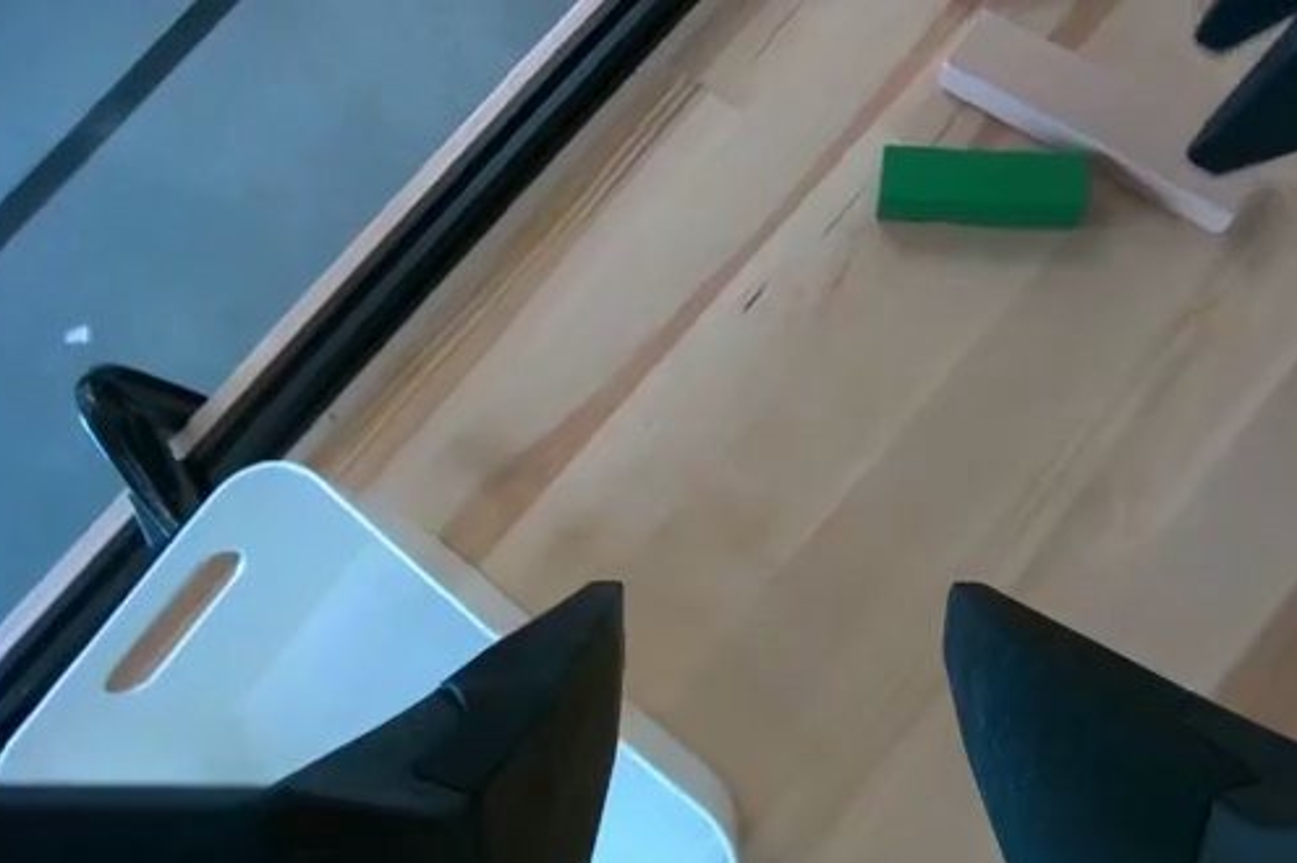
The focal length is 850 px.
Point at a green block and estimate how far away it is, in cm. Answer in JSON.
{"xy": [968, 186], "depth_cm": 31.3}
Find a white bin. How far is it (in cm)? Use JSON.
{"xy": [336, 628], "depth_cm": 32.3}
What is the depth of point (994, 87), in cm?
31.9
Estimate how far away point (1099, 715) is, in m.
0.073
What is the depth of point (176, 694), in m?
0.289
